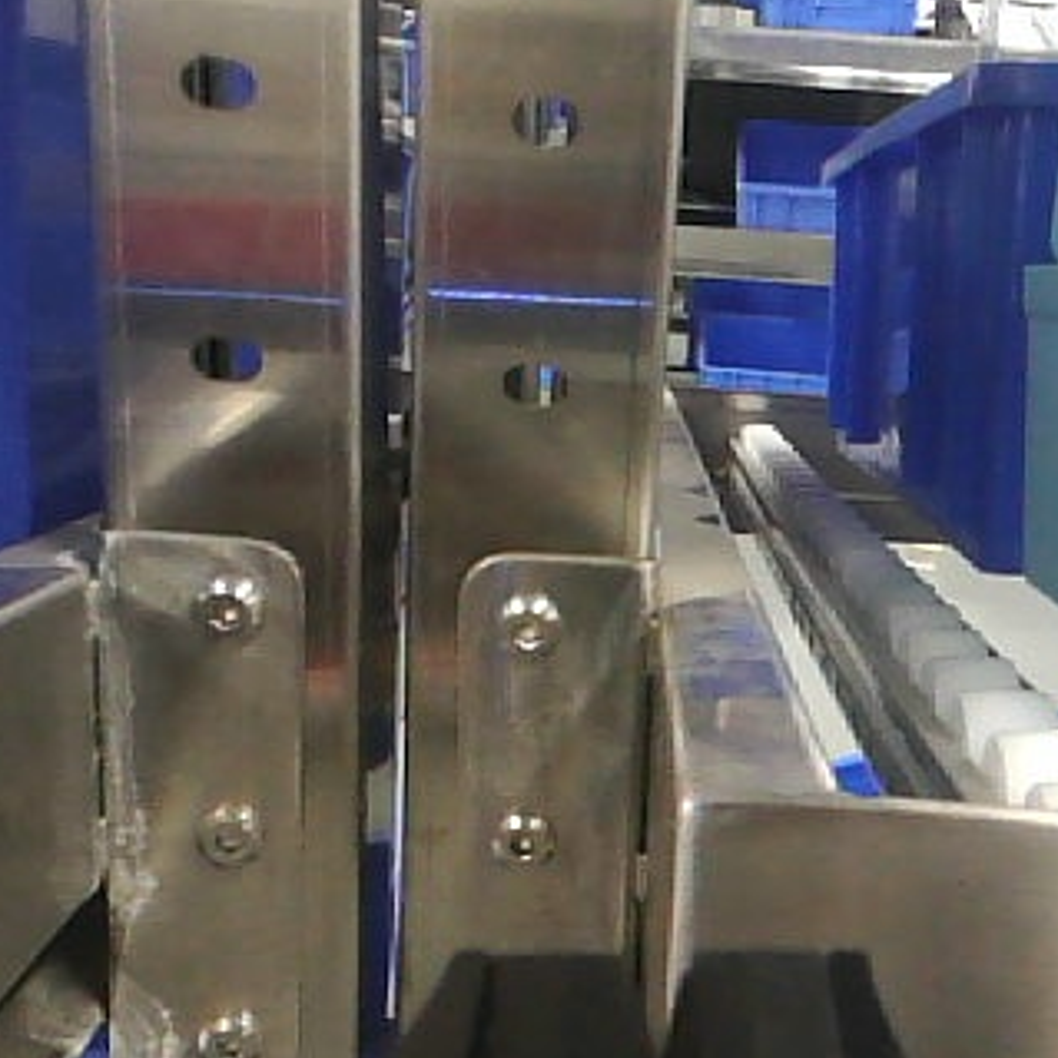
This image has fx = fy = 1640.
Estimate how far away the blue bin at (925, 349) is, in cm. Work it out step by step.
Actual span ≈ 16.8 cm
Edges: (911, 495), (951, 83)
Span in pixels = √((951 - 911)² + (495 - 83)²) = 414 px
Depth = focal length × actual span / span in pixels = 1640 × 16.8 / 414 = 66.6 cm
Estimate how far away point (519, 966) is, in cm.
11.1
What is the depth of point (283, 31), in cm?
27.3
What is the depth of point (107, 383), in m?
0.297
